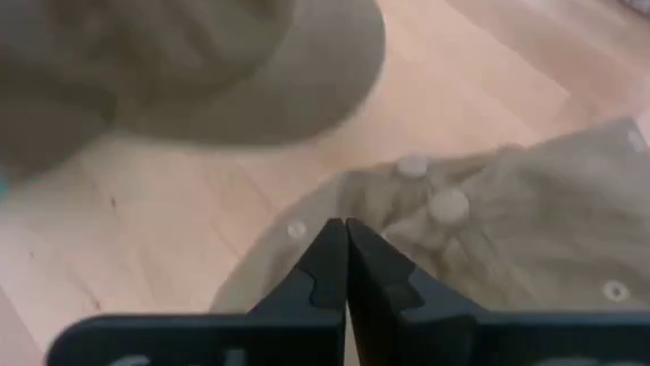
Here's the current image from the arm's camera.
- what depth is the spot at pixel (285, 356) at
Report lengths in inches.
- 1.4 in.
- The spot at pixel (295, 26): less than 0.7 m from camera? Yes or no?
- Yes.
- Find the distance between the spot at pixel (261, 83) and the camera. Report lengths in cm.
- 31.3 cm.
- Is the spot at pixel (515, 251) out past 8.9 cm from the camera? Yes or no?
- Yes.
